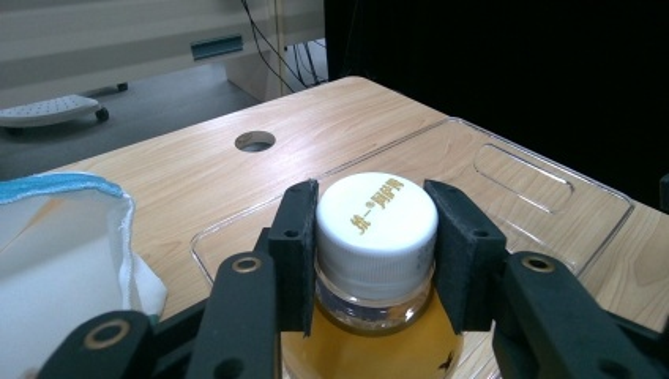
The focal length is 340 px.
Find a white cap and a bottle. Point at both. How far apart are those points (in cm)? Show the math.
White cap: pixel (374, 210), depth: about 8.8 cm
Bottle: pixel (384, 335), depth: about 8.5 cm
Difference in the image plane: about 3.1 cm
Depth difference = 8.8 - 8.5 = 0.3 cm
Straight-line distance = sqrt(difference in the image plane^2 + depth difference^2) = sqrt(3.1^2 + 0.3^2) = 3.1 cm
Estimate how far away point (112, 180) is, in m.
0.365
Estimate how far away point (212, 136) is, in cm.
43.9
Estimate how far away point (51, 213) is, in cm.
18.7
